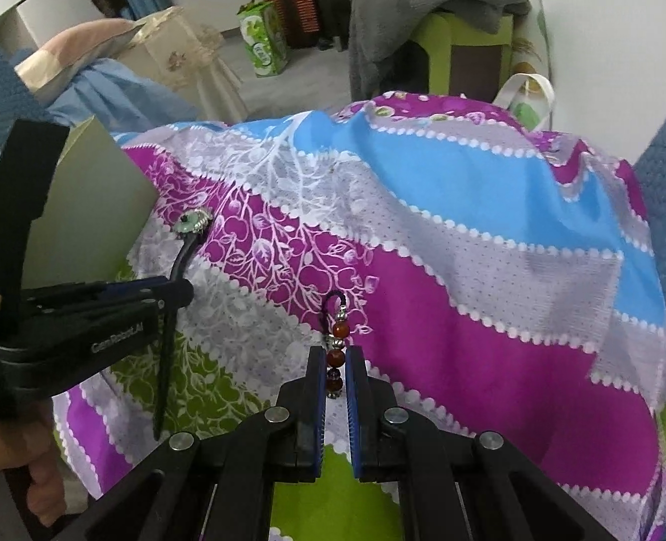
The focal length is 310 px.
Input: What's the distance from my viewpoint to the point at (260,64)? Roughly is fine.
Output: 111 centimeters
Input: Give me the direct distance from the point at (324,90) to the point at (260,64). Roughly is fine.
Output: 38 centimeters
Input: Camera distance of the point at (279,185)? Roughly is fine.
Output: 23 centimeters
